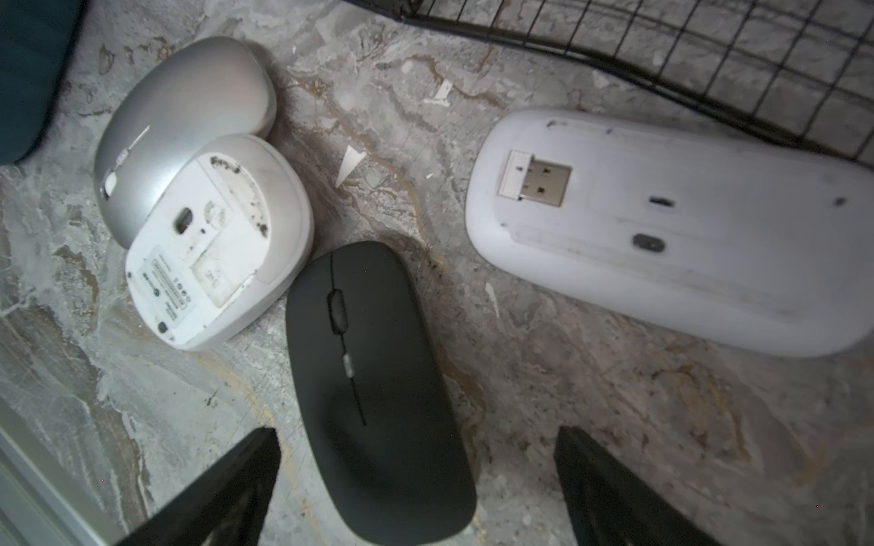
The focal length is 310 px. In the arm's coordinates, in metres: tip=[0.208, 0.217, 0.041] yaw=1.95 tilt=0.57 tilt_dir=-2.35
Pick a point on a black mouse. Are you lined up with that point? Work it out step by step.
Black mouse: at (380, 427)
Spot straight below the gripper: (432, 425)
Error right in the picture: about -0.019 m
Error up in the picture: about -0.002 m
Picture right, in the arm's axes = (cos(yaw), sin(yaw)) = (cos(1.95), sin(1.95)) = (-0.370, 0.929)
Picture up, in the arm's axes = (-sin(yaw), cos(yaw)) = (-0.929, -0.370)
Move = error right * picture right + error up * picture up = -0.019 * (-0.370, 0.929) + (-0.002) * (-0.929, -0.370) = (0.009, -0.017) m
Goal = tip + move = (0.208, 0.217) + (0.009, -0.017) = (0.217, 0.200) m
Distance to move = sqrt(0.009^2 + (-0.017)^2) = 0.019 m
Lined up (within 0.02 m)? 0.019 < 0.02, so yes
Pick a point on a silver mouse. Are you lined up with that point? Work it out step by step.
Silver mouse: at (205, 97)
Spot straight below the gripper: (432, 425)
Error right in the picture: about -0.101 m
Error up in the picture: about 0.122 m
Picture right, in the arm's axes = (cos(yaw), sin(yaw)) = (cos(1.95), sin(1.95)) = (-0.370, 0.929)
Picture up, in the arm's axes = (-sin(yaw), cos(yaw)) = (-0.929, -0.370)
Move = error right * picture right + error up * picture up = -0.101 * (-0.370, 0.929) + 0.122 * (-0.929, -0.370) = (-0.076, -0.139) m
Goal = tip + move = (0.208, 0.217) + (-0.076, -0.139) = (0.132, 0.078) m
Distance to move = sqrt((-0.076)^2 + (-0.139)^2) = 0.158 m
Lined up (within 0.02 m)? 0.158 >= 0.02, so no
